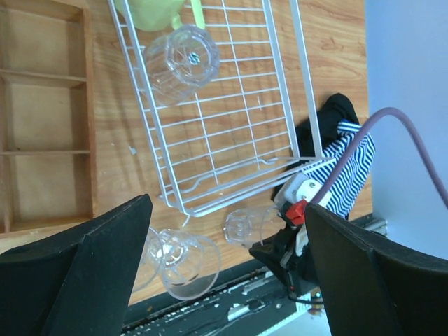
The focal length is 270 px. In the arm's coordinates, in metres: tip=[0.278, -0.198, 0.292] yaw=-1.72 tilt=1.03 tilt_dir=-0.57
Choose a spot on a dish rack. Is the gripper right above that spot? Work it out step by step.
Dish rack: pixel (222, 146)
Where the gripper would land: (118, 185)
Offset right in the picture ≈ 0.171 m
Offset up in the picture ≈ 0.067 m
Picture right, in the arm's axes = (cos(yaw), sin(yaw)) = (cos(-1.72), sin(-1.72)) = (-0.149, -0.989)
Picture up, in the arm's axes = (-sin(yaw), cos(yaw)) = (0.989, -0.149)
Move = offset right * picture right + offset up * picture up = 0.171 * (-0.149, -0.989) + 0.067 * (0.989, -0.149) = (0.041, -0.179) m
Goal = tip + move = (0.278, -0.198) + (0.041, -0.179) = (0.319, -0.377) m
Length of the move = sqrt(0.041^2 + (-0.179)^2) = 0.184 m
Lined up (within 0.02 m)? 0.184 >= 0.02, so no
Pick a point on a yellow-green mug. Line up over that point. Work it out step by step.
Yellow-green mug: pixel (152, 15)
Where the gripper would land: (118, 185)
Offset right in the picture ≈ 0.011 m
Offset up in the picture ≈ 0.200 m
Picture right, in the arm's axes = (cos(yaw), sin(yaw)) = (cos(-1.72), sin(-1.72)) = (-0.149, -0.989)
Picture up, in the arm's axes = (-sin(yaw), cos(yaw)) = (0.989, -0.149)
Move = offset right * picture right + offset up * picture up = 0.011 * (-0.149, -0.989) + 0.200 * (0.989, -0.149) = (0.196, -0.041) m
Goal = tip + move = (0.278, -0.198) + (0.196, -0.041) = (0.474, -0.239) m
Length of the move = sqrt(0.196^2 + (-0.041)^2) = 0.200 m
Lined up before the move (within 0.02 m)? 0.200 >= 0.02, so no
